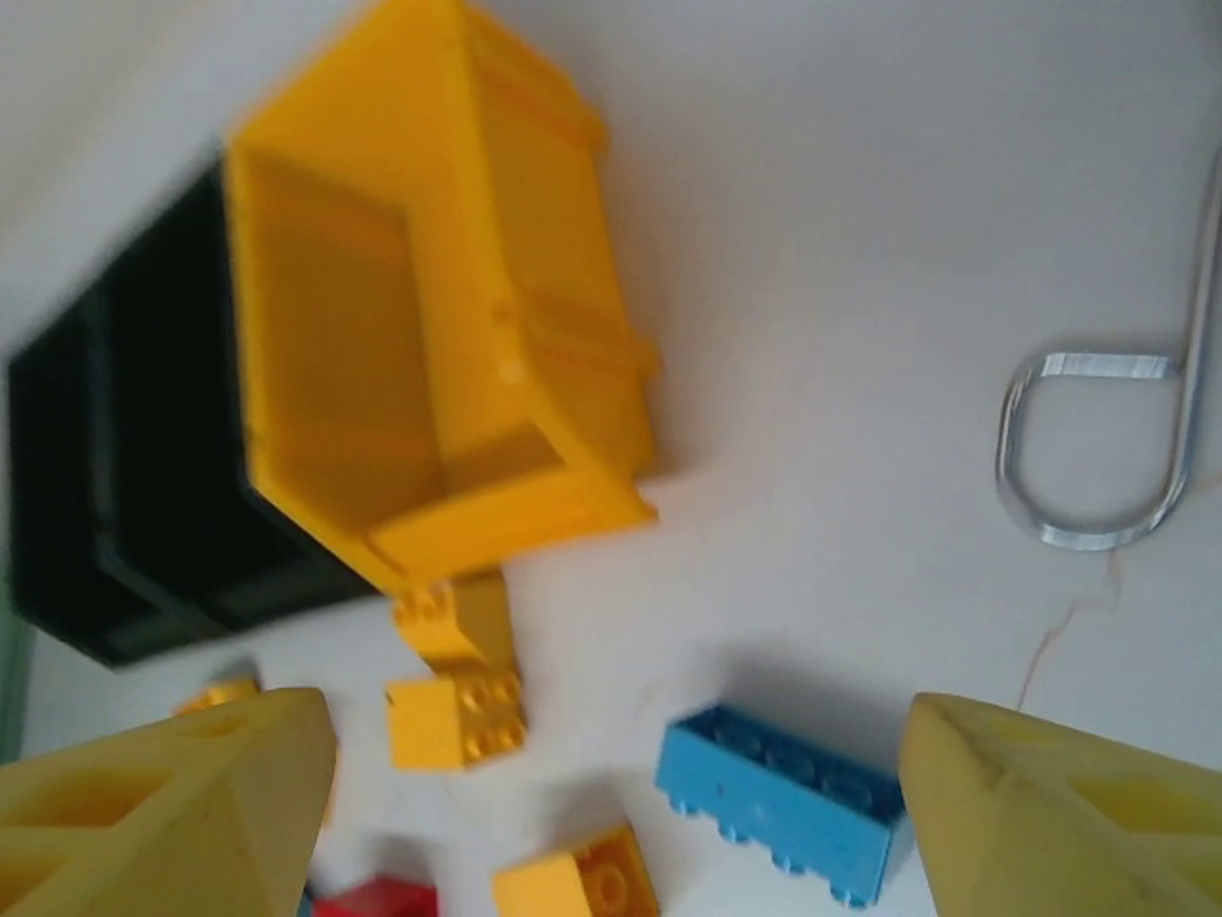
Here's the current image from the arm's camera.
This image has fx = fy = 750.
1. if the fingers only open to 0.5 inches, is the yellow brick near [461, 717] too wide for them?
yes
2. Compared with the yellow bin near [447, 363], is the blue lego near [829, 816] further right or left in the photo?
right
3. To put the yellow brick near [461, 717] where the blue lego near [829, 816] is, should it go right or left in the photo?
right
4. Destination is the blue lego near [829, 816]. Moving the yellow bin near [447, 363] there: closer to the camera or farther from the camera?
closer
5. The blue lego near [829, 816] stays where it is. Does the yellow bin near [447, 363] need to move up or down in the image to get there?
down
